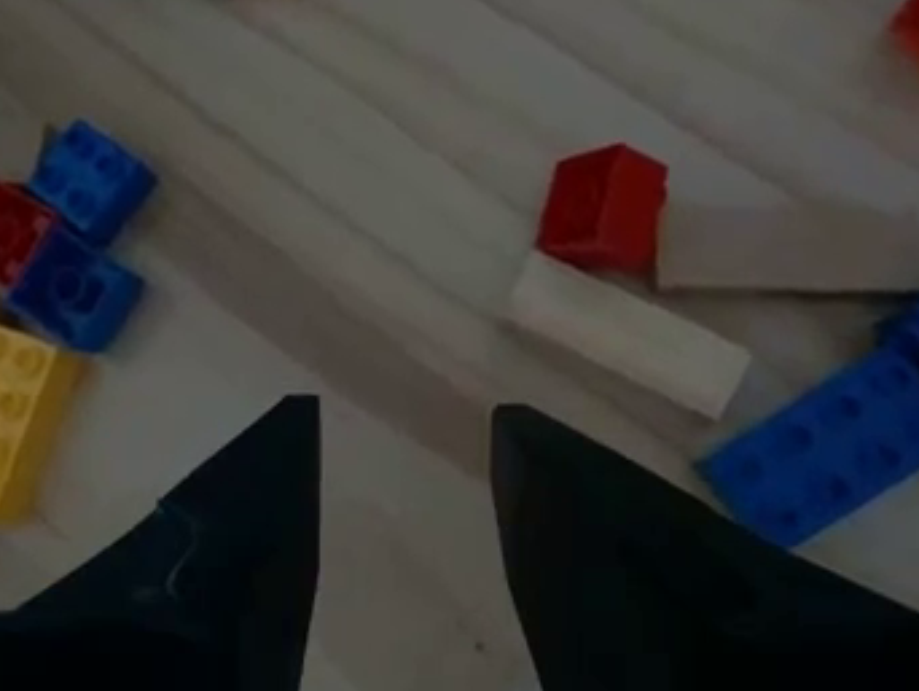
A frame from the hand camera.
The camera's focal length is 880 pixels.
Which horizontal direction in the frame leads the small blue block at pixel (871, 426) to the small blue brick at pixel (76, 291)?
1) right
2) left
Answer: 2) left
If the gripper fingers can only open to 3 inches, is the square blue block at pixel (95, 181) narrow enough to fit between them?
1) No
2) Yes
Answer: 2) Yes
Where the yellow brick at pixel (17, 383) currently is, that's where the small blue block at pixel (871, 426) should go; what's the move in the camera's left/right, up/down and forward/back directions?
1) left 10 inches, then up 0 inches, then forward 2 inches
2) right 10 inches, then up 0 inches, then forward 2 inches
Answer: 1) left 10 inches, then up 0 inches, then forward 2 inches
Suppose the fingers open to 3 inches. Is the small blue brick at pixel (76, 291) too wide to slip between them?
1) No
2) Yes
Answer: 1) No
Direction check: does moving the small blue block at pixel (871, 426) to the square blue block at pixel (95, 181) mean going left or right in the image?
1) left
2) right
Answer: 1) left
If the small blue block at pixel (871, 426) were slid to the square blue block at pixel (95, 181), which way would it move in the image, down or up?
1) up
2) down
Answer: 1) up
